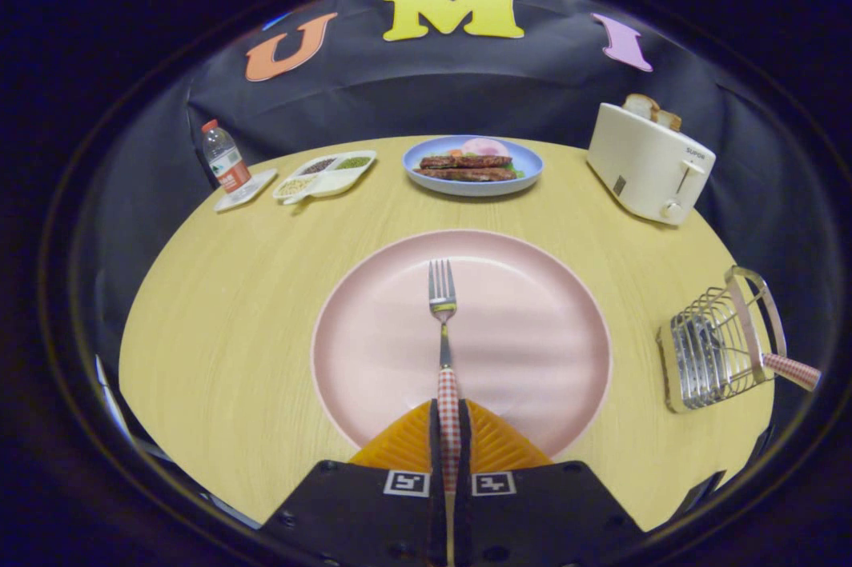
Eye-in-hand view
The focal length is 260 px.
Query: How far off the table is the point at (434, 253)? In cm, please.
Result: 1.6 cm
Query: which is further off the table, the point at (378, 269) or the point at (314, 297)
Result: The point at (378, 269)
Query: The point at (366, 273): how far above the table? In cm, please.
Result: 2.5 cm
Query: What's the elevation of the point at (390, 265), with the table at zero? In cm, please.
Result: 1.9 cm
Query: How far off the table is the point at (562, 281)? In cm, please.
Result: 2.1 cm
